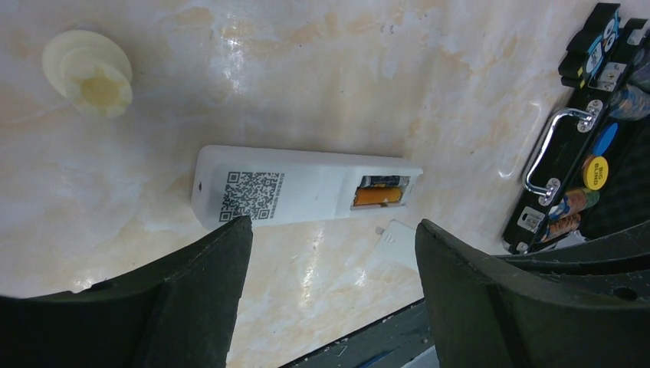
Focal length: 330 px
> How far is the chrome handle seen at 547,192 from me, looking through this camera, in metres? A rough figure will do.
I'd estimate 0.40 metres.
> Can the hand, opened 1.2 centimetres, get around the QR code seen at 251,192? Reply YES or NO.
NO
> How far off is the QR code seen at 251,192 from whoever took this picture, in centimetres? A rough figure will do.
15 centimetres.
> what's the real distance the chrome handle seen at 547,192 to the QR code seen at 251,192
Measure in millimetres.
Straight line: 386 millimetres.
